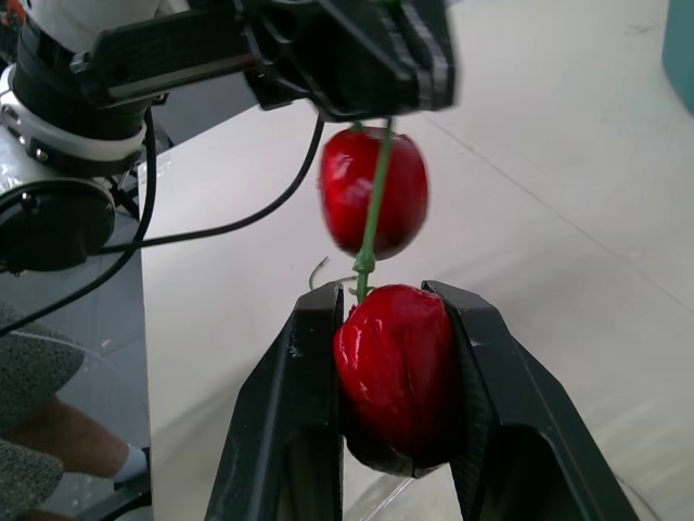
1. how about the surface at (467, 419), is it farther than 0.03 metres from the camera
yep
